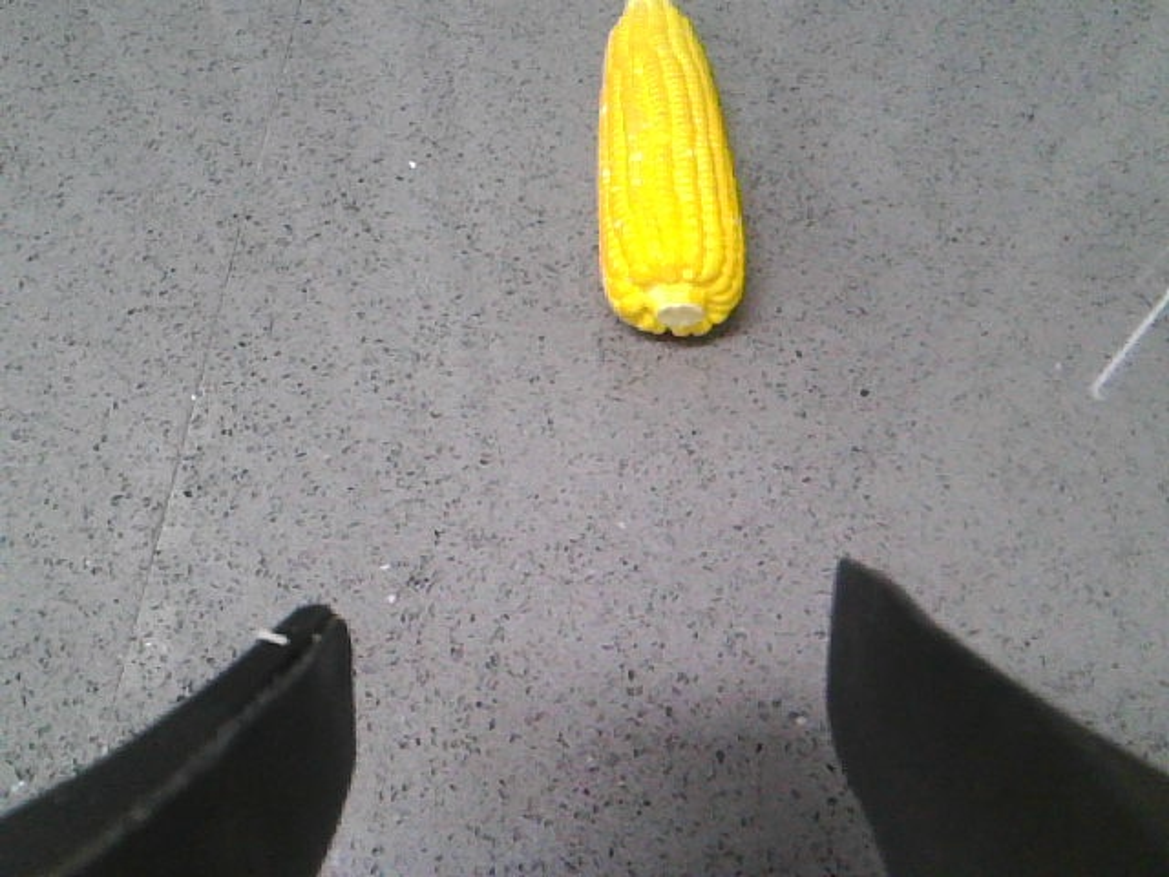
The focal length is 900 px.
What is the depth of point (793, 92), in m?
0.41
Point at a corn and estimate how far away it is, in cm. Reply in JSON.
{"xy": [667, 190], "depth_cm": 31.1}
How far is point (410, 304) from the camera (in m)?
0.34
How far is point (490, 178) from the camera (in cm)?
37.8
